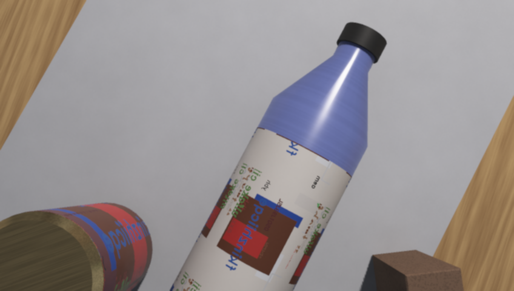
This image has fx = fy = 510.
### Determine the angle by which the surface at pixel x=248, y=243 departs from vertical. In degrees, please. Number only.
82

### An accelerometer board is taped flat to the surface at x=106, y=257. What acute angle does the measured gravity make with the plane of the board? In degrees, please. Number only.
0

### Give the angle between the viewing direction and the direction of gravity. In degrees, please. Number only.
4

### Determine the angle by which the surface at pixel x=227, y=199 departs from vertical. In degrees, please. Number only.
33

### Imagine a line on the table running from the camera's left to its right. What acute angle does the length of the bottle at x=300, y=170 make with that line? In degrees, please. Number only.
62

